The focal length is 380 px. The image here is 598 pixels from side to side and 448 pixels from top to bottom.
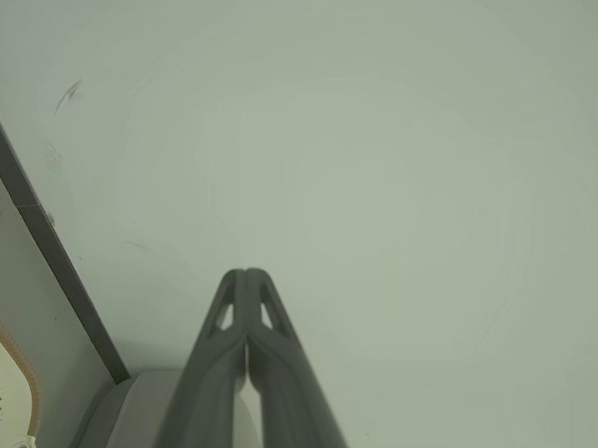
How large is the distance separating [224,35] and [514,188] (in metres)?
0.412

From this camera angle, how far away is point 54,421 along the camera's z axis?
60.5 centimetres

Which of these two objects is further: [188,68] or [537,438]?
[537,438]

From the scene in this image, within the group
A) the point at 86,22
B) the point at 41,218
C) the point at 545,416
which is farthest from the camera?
the point at 545,416

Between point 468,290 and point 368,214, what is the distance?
215 mm

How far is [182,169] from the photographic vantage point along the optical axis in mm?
530

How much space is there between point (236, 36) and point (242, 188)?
20.4 centimetres

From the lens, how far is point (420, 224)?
559 mm

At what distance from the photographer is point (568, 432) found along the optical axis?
2.596ft

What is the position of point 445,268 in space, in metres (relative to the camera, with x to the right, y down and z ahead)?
(0.220, 0.068, 0.601)

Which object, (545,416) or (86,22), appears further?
(545,416)

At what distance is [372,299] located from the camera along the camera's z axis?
624mm

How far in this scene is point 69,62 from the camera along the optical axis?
43.9cm

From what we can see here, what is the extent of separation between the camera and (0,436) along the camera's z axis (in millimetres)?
368

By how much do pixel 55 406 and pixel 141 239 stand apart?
344mm

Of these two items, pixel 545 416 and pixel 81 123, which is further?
pixel 545 416

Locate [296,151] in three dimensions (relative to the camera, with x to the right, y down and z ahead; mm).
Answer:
(-4, -99, 513)

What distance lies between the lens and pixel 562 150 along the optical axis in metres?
0.489

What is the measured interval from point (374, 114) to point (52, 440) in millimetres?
742

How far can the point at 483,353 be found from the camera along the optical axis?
68.9 centimetres

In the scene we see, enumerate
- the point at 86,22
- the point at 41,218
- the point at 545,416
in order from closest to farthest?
the point at 86,22
the point at 41,218
the point at 545,416

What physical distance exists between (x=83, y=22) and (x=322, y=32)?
280mm

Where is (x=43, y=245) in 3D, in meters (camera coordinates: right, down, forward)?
(-0.442, 0.037, 0.601)
